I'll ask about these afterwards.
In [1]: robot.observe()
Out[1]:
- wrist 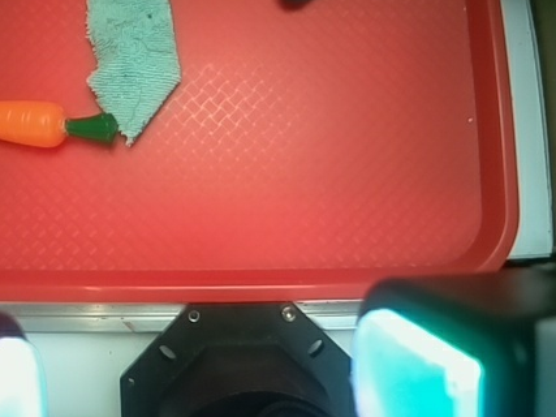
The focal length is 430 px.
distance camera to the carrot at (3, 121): 0.236 meters
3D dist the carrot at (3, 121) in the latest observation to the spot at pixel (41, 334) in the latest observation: 0.138 meters
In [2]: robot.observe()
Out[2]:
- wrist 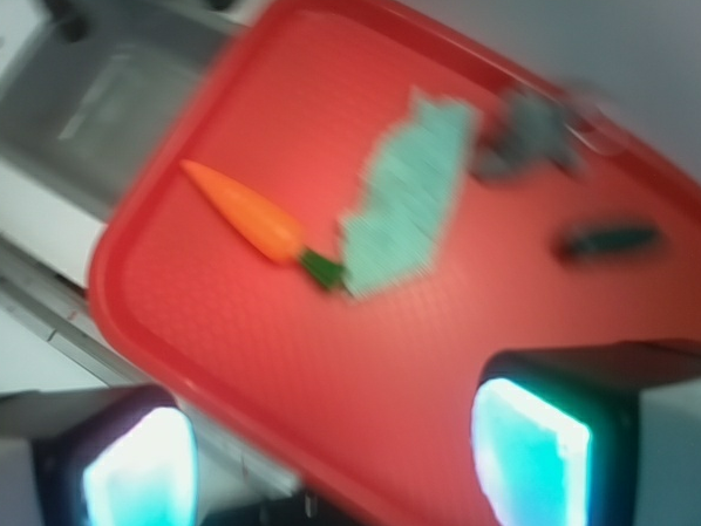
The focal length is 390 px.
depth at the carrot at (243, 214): 0.230 meters
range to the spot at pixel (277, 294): 0.237 meters
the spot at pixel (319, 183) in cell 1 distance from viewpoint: 0.286 meters
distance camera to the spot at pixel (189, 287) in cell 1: 0.257 meters
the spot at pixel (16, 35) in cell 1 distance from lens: 0.251 meters
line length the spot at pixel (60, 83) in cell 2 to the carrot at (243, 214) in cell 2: 0.187 meters
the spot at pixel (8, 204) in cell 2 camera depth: 0.250 meters
